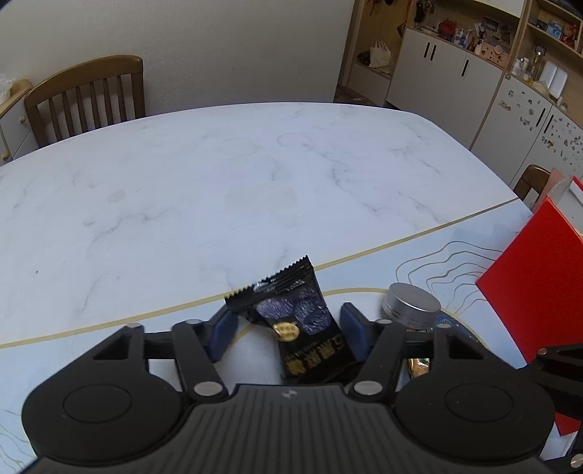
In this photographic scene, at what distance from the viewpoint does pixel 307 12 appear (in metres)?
0.807

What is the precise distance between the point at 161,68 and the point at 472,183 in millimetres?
1010

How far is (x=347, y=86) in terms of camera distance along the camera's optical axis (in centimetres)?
272.4

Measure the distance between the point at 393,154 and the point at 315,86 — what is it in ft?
3.192

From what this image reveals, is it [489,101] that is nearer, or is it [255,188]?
[255,188]

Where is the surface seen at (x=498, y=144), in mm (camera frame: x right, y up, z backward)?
(1495, 702, -1422)

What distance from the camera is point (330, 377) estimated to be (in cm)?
12.4

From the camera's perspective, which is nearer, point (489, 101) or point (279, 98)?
point (279, 98)

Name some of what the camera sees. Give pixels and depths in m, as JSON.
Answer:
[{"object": "glossy black foil snack packet", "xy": [292, 321], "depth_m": 0.134}]

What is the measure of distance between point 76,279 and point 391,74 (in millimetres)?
2844

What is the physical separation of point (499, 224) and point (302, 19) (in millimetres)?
1055

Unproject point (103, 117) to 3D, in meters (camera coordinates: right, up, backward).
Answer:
(-0.671, 0.454, -0.741)

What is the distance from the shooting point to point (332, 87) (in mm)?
1148

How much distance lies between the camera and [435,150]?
38.2 cm

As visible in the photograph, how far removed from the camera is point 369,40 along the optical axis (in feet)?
7.355

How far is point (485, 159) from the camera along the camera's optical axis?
157.5 cm

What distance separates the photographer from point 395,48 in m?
2.031

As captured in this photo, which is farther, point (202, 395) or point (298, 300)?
point (298, 300)
